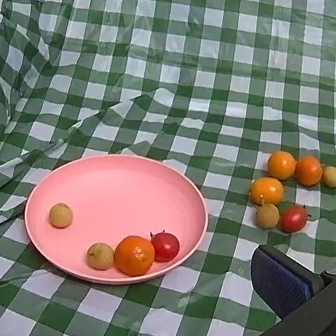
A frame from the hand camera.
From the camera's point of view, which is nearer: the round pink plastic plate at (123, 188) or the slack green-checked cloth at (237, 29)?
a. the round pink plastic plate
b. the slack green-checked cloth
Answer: a. the round pink plastic plate
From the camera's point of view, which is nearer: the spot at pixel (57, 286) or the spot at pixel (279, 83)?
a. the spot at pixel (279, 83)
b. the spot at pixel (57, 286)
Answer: b. the spot at pixel (57, 286)
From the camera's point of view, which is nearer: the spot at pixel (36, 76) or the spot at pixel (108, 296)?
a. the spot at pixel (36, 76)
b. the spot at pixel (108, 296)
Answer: b. the spot at pixel (108, 296)
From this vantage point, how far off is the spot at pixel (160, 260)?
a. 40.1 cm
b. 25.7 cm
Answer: a. 40.1 cm
